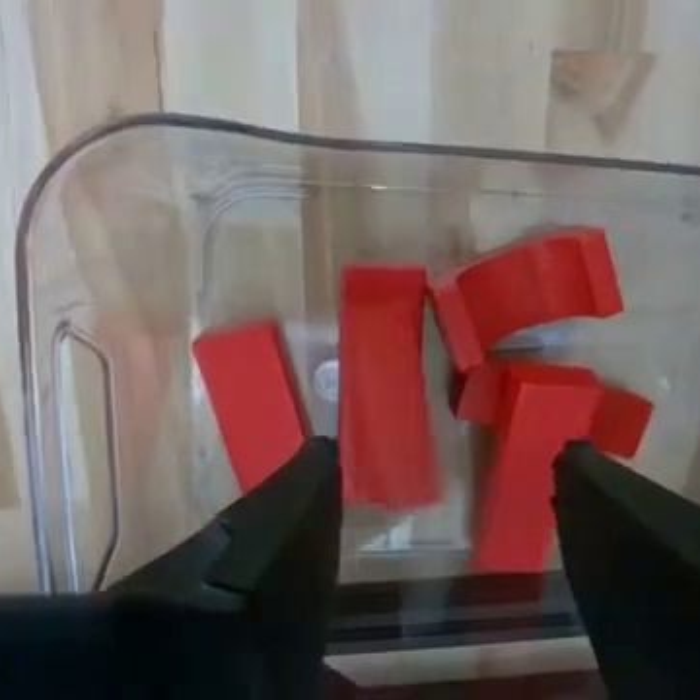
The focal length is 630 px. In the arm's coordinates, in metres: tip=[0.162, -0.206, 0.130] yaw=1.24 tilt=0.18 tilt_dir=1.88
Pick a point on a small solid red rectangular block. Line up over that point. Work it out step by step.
Small solid red rectangular block: at (549, 409)
Where the gripper would land: (373, 330)
Gap right in the picture ~ 0.060 m
Gap up in the picture ~ -0.027 m
Picture right, in the arm's axes = (cos(yaw), sin(yaw)) = (cos(1.24), sin(1.24)) = (0.325, 0.946)
Picture up, in the arm's axes = (-sin(yaw), cos(yaw)) = (-0.946, 0.325)
Move = gap right * picture right + gap up * picture up = 0.060 * (0.325, 0.946) + (-0.027) * (-0.946, 0.325) = (0.045, 0.048) m
Goal = tip + move = (0.162, -0.206) + (0.045, 0.048) = (0.207, -0.158) m
Distance to move = sqrt(0.045**2 + 0.048**2) = 0.066 m
Lined up before moving (within 0.02 m)? 0.066 >= 0.02, so no
